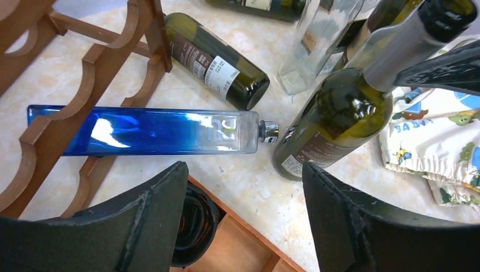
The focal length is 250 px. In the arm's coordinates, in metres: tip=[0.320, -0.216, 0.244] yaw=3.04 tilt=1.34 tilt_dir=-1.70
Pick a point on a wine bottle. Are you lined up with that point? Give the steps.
Wine bottle: at (212, 60)
Spot straight below the gripper: (228, 214)
Offset right in the picture ~ -0.033 m
Offset up in the picture ~ 0.222 m
Picture right, in the arm's axes = (cos(yaw), sin(yaw)) = (cos(3.04), sin(3.04)) = (-0.995, 0.101)
Picture up, in the arm's axes = (-sin(yaw), cos(yaw)) = (-0.101, -0.995)
Move = offset right * picture right + offset up * picture up = -0.033 * (-0.995, 0.101) + 0.222 * (-0.101, -0.995) = (0.010, -0.224) m
New position = tip + move = (0.320, -0.216) + (0.010, -0.224) = (0.330, -0.440) m
Length of the move = sqrt(0.010**2 + (-0.224)**2) = 0.224 m
Lined up (within 0.02 m)? 0.224 >= 0.02, so no
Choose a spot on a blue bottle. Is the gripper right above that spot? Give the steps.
Blue bottle: at (120, 131)
Spot straight below the gripper: (228, 214)
Offset right in the picture ~ -0.137 m
Offset up in the picture ~ 0.089 m
Picture right, in the arm's axes = (cos(yaw), sin(yaw)) = (cos(3.04), sin(3.04)) = (-0.995, 0.101)
Picture up, in the arm's axes = (-sin(yaw), cos(yaw)) = (-0.101, -0.995)
Move = offset right * picture right + offset up * picture up = -0.137 * (-0.995, 0.101) + 0.089 * (-0.101, -0.995) = (0.127, -0.102) m
New position = tip + move = (0.320, -0.216) + (0.127, -0.102) = (0.447, -0.318) m
Length of the move = sqrt(0.127**2 + (-0.102)**2) = 0.163 m
Lined up (within 0.02 m)? 0.163 >= 0.02, so no
